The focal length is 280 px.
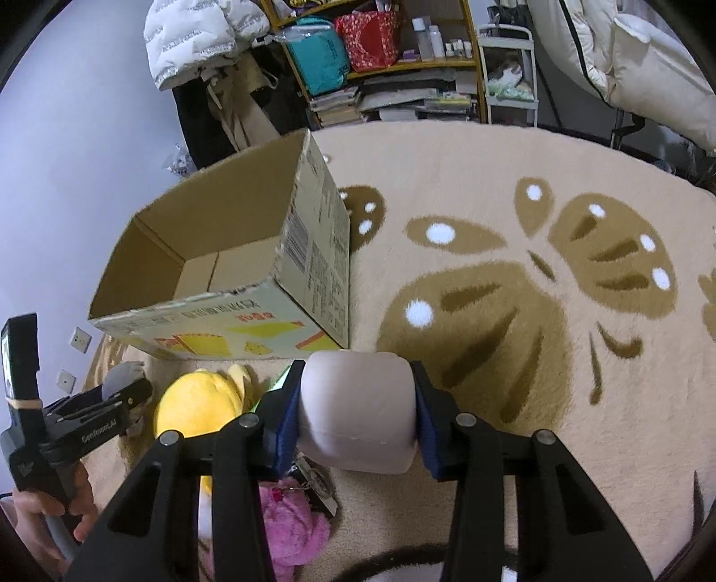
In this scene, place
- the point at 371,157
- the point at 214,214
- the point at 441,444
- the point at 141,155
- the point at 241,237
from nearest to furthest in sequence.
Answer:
the point at 441,444 → the point at 214,214 → the point at 241,237 → the point at 371,157 → the point at 141,155

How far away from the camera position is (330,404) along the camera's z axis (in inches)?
3.59

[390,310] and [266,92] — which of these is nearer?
[390,310]

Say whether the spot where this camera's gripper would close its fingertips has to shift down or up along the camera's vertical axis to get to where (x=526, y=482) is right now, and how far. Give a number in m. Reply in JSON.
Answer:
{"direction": "down", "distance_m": 0.018}

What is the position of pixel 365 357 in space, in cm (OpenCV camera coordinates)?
(0.3, 2.4, 10.8)

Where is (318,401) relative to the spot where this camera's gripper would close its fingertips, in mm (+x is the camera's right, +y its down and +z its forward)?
(-15, 0, -37)

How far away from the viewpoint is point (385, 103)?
0.875 metres

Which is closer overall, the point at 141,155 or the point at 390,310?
the point at 390,310

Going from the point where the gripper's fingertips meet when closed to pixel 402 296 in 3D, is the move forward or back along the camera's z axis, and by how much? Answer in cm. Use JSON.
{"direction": "forward", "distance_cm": 9.0}

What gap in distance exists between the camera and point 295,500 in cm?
12.1

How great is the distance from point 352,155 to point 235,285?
24.7cm

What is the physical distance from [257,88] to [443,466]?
4.160 feet

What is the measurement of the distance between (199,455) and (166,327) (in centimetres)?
13.9

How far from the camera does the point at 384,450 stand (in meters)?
0.089

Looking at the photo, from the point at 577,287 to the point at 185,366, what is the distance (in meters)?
0.383

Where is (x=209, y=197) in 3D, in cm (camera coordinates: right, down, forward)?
(-14.9, -10.0, 23.7)

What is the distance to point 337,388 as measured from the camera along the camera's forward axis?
0.094 meters

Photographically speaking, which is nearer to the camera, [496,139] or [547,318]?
[547,318]

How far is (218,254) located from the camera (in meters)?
0.312

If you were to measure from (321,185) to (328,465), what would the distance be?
7.08 inches

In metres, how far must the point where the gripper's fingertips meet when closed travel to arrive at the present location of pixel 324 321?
0.049

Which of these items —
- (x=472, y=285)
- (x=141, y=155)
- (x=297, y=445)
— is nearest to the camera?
(x=297, y=445)

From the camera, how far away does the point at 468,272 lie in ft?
0.699

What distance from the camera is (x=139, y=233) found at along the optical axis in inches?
9.86

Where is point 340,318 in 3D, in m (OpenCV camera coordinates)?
(-0.012, 0.016, 0.200)

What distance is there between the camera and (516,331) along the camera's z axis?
7.00 inches

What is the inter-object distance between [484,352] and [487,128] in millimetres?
362
